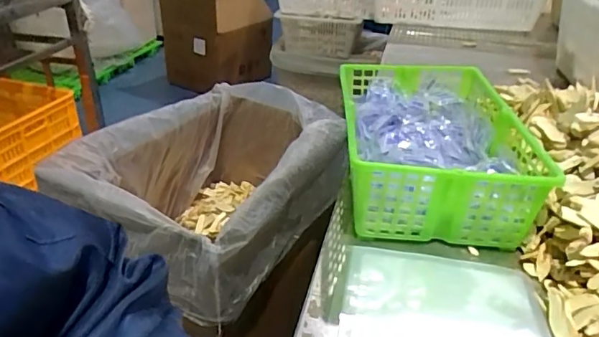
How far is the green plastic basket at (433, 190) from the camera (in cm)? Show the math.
Opposite edges: (350, 175), (563, 175)
Actual span ≈ 28.9 cm
Apparent span = 563 − 350 = 213 px
Focal length ≈ 490 px
Depth = focal length × actual span / apparent span = 490 × 28.9 / 213 = 66.5 cm
